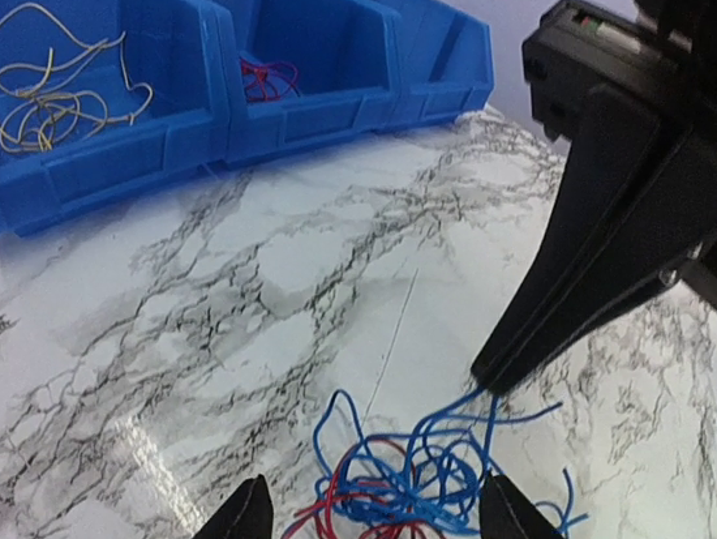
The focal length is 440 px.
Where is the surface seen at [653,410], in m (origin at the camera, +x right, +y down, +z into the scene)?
(0.208, 0.100, 0.251)

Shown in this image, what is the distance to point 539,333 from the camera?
0.315 feet

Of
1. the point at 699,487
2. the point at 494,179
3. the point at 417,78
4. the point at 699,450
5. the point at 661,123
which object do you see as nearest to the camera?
the point at 661,123

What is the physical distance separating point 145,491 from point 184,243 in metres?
0.143

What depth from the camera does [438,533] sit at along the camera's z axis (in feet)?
0.557

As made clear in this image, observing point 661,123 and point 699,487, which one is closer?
point 661,123

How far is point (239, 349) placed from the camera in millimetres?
211

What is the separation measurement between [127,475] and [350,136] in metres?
0.277

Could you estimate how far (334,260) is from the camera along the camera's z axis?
269mm

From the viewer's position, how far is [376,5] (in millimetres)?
314

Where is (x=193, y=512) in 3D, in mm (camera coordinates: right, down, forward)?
(-68, 99, 153)

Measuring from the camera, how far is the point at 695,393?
273mm

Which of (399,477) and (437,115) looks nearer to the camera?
(399,477)

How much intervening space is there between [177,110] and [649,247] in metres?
0.285

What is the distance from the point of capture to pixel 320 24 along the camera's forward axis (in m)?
0.356

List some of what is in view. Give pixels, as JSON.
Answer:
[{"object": "cables", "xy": [429, 504]}]

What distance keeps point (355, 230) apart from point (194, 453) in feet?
0.576

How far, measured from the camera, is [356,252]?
27.9cm
